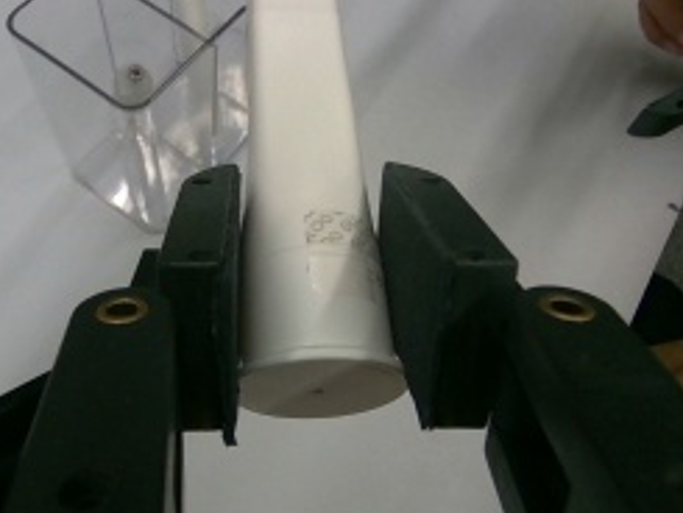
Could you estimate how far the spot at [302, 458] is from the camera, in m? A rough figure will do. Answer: I'd say 0.26 meters.
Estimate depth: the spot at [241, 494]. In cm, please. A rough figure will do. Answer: The camera is 25 centimeters from the spot at [241, 494].
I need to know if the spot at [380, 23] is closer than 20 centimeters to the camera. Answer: nope
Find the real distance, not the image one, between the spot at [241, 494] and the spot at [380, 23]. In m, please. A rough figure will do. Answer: Estimated: 0.27 meters.
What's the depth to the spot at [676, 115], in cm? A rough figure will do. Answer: Approximately 23 centimeters.
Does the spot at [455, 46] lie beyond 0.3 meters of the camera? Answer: yep
